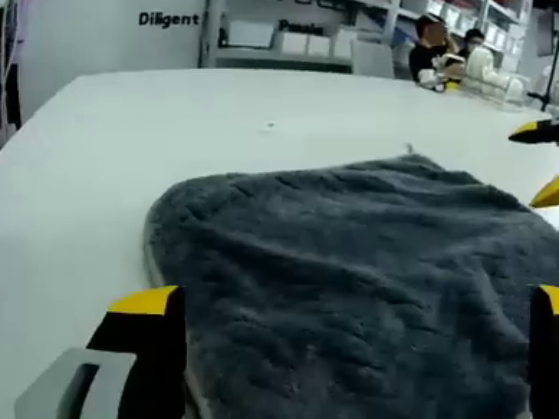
I'd like the distance from the camera to the fluffy grey towel @ (365, 290). No need to be exact.
18 centimetres
Which lies at the greater depth: the spot at (378, 409) or the spot at (520, 19)?
the spot at (520, 19)
How far from the fluffy grey towel @ (365, 290) is the spot at (378, 409)? No need to be exact.
8 centimetres
